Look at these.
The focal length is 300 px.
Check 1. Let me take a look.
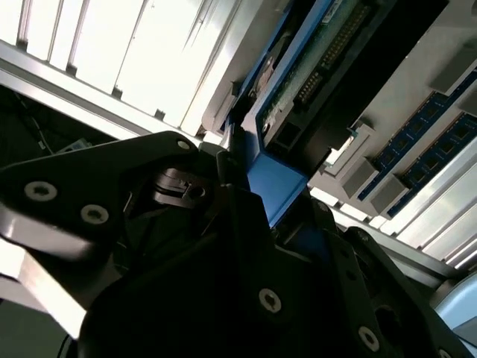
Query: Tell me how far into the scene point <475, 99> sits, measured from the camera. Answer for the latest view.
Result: around 0.236 metres
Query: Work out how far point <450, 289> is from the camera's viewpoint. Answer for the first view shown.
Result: around 0.336 metres
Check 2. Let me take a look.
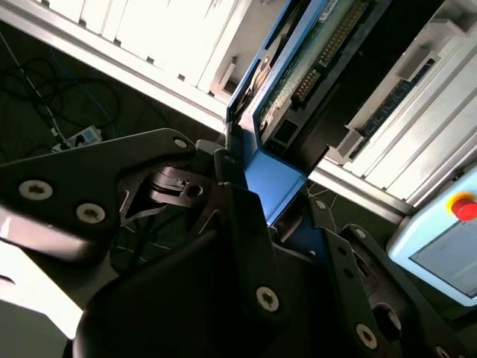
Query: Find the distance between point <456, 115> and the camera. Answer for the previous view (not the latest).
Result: around 0.253 metres
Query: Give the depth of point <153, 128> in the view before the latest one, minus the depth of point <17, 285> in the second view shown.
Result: 0.199 metres
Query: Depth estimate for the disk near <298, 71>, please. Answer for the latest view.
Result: around 0.128 metres
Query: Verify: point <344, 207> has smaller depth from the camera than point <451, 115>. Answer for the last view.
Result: no
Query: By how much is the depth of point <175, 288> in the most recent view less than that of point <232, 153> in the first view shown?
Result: 0.066 metres
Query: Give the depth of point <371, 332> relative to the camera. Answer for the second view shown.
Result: around 0.071 metres
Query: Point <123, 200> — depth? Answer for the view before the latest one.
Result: around 0.078 metres
